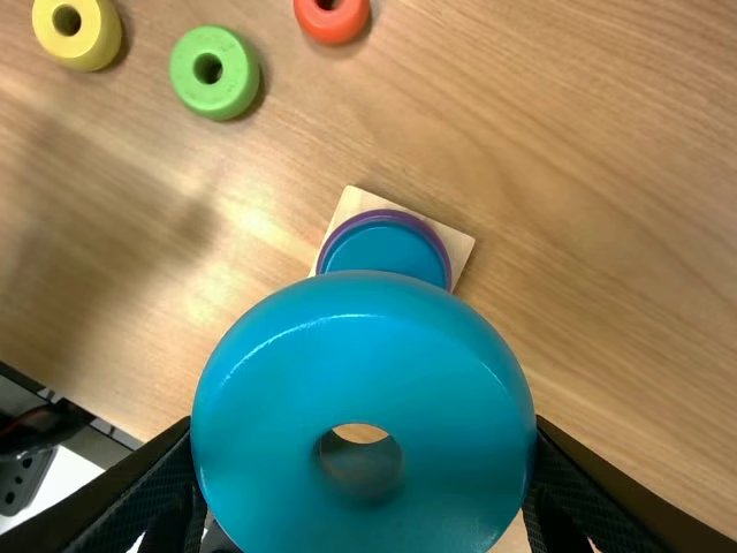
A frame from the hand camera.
Along the viewing direction, how far away is the spot at (560, 17)? Roughly is fine. About 260 mm from the camera.
Along the viewing direction, how far away is the spot at (544, 289)? Roughly is fine. About 285 mm from the camera.
Along the viewing direction, how far away is the spot at (302, 144)? Roughly is fine. About 281 mm from the camera.
Along the viewing direction, how far away is the spot at (506, 440)? Roughly is fine. About 71 mm from the camera.
Along the viewing direction, how far away is the spot at (197, 28)? Roughly is fine. About 256 mm from the camera.
Along the viewing direction, how far away is the spot at (478, 143)? Roughly is fine. About 274 mm from the camera.
The spot at (478, 143) from the spot at (454, 380), distance? Roughly is fine. Straight line: 236 mm.
